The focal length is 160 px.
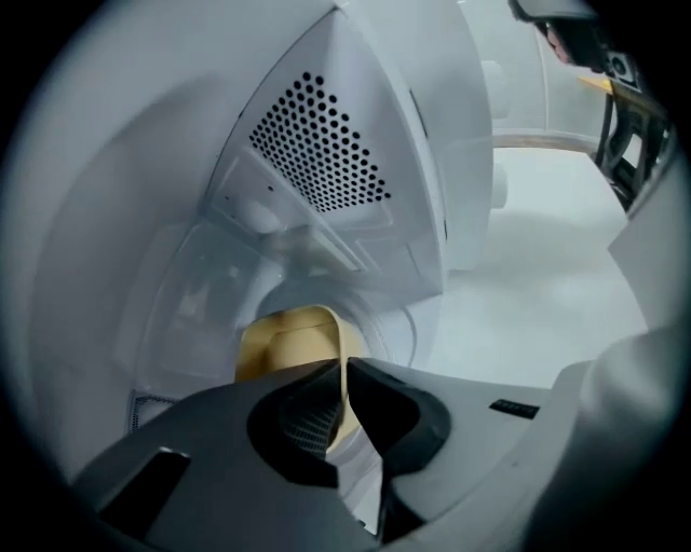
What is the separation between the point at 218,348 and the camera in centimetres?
21.1

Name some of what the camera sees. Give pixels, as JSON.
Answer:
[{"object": "tan container", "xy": [283, 344]}, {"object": "white microwave", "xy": [319, 152]}]

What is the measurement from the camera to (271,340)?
0.188 m
